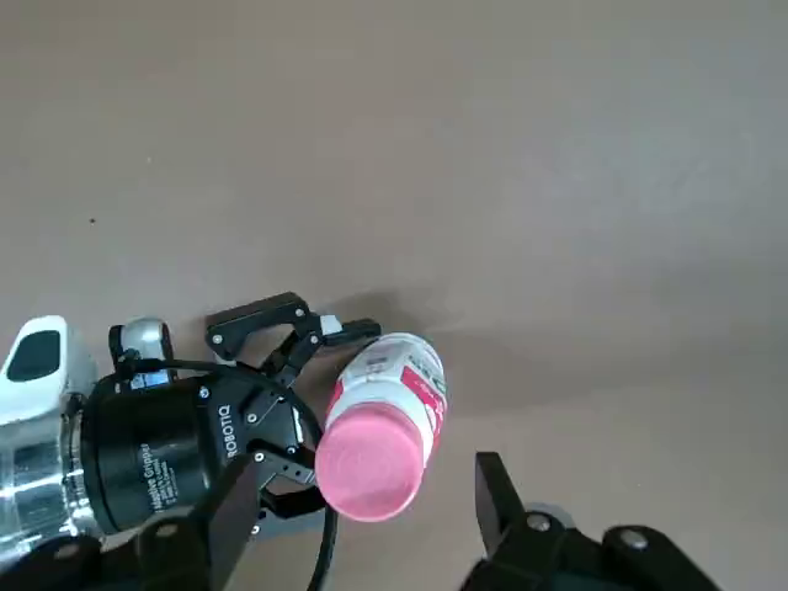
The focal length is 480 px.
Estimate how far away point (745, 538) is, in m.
0.35
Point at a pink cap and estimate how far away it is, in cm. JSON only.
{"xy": [371, 454], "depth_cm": 16.8}
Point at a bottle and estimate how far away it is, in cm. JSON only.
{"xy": [387, 409], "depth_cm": 18.0}
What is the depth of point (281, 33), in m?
0.37
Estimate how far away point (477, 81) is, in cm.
35.9
